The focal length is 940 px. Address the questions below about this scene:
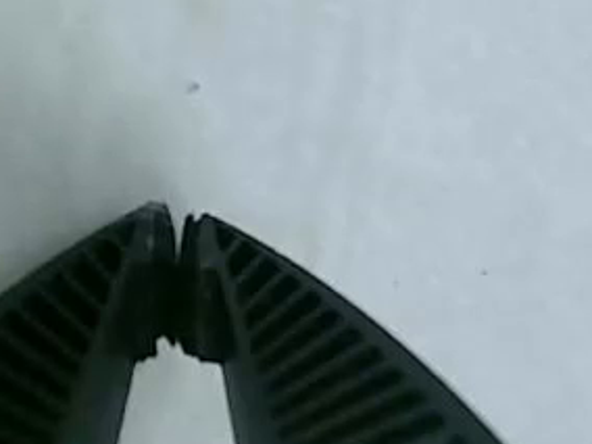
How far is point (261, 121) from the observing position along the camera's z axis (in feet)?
0.504

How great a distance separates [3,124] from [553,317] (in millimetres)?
109

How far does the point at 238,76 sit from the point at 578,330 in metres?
0.086

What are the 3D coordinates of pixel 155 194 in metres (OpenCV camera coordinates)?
(-0.022, -0.004, 0.148)

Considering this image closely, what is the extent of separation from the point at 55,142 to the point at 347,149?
0.162 feet

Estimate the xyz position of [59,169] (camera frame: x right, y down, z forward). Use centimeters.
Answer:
(-3.6, -0.8, 14.2)

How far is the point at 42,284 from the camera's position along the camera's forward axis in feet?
0.372

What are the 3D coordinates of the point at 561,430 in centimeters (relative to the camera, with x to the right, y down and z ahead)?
(5.1, 4.0, 19.2)

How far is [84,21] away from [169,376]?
6.1cm

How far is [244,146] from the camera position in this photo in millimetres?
153

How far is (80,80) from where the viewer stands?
0.462ft

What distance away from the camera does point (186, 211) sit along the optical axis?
0.151m

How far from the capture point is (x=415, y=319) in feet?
0.572

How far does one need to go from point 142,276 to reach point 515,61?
8.5 cm

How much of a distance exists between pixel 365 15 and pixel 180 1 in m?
0.033

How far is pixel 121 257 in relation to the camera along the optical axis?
0.122 m

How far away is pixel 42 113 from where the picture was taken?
139mm

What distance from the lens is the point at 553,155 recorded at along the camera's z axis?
177mm
